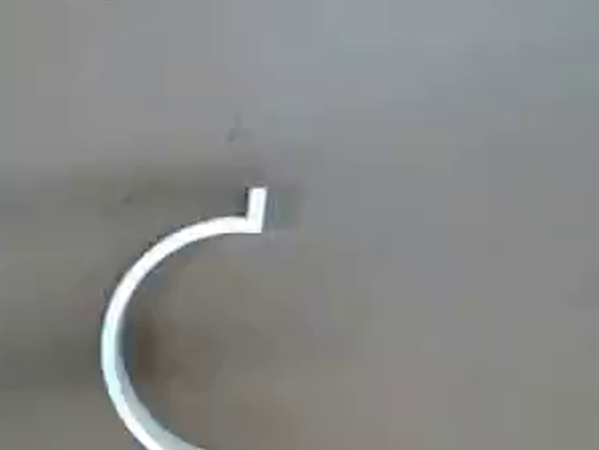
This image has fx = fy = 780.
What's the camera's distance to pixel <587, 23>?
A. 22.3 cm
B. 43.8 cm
B
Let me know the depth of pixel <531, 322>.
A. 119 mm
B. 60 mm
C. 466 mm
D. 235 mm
C
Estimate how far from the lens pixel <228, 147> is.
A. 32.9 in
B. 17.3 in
B
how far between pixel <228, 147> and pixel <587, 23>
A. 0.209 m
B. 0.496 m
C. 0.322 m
A
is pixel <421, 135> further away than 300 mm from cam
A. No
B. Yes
B
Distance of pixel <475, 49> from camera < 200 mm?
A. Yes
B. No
B
